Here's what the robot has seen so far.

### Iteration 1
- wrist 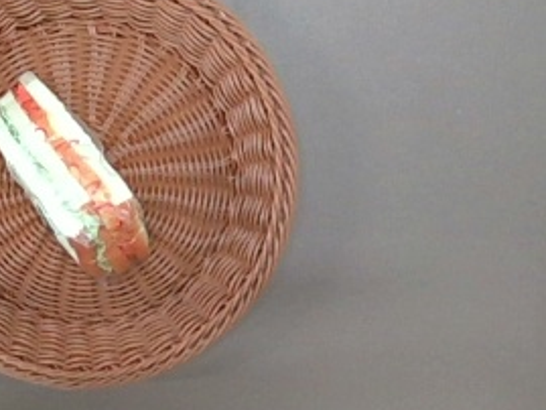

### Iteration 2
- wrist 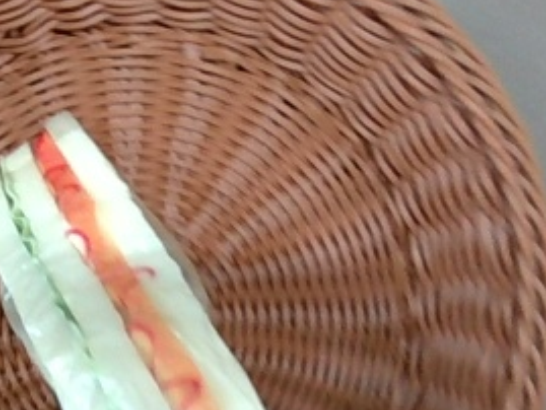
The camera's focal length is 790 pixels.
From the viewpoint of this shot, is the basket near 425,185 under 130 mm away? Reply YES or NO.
NO.
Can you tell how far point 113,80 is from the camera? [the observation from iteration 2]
It's about 302 mm away.
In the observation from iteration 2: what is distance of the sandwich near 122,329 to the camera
Close to 218 mm.
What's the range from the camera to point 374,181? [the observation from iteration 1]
Roughly 604 mm.
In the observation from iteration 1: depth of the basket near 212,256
Roughly 575 mm from the viewpoint.
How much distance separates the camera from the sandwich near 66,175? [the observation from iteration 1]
Roughly 468 mm from the viewpoint.
